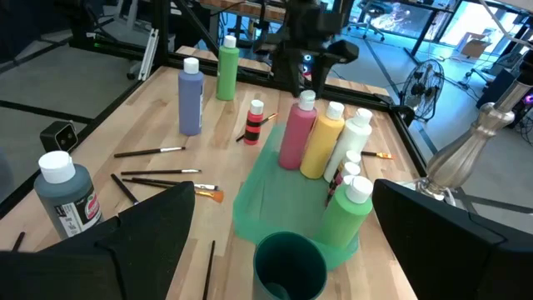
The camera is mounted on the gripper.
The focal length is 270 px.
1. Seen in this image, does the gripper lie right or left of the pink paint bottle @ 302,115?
left
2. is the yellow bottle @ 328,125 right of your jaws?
yes
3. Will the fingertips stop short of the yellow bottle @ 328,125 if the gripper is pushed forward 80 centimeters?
no
